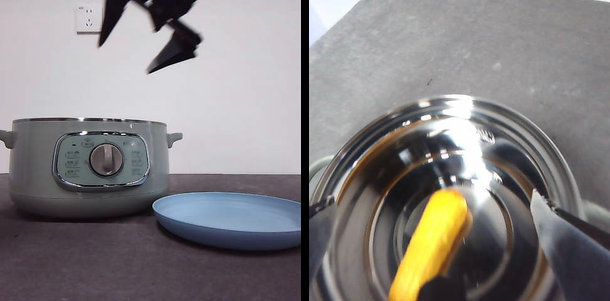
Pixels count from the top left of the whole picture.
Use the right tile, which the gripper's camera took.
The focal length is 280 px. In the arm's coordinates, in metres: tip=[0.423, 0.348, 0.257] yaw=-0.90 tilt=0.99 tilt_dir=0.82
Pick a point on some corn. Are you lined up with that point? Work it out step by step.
Corn: at (432, 242)
Spot straight below the gripper: (475, 279)
Offset right in the picture ≈ -0.036 m
Offset up in the picture ≈ 0.027 m
Picture right, in the arm's axes = (cos(yaw), sin(yaw)) = (cos(-0.90), sin(-0.90)) = (0.622, -0.783)
Picture up, in the arm's axes = (-sin(yaw), cos(yaw)) = (0.783, 0.622)
Move = offset right × picture right + offset up × picture up = -0.036 × (0.622, -0.783) + 0.027 × (0.783, 0.622) = (-0.001, 0.045) m
Goal = tip + move = (0.423, 0.348) + (-0.001, 0.045) = (0.422, 0.393) m
Length of the move = √((-0.001)² + 0.045²) = 0.045 m
Lined up (within 0.02 m)? 0.045 ≥ 0.02, so no
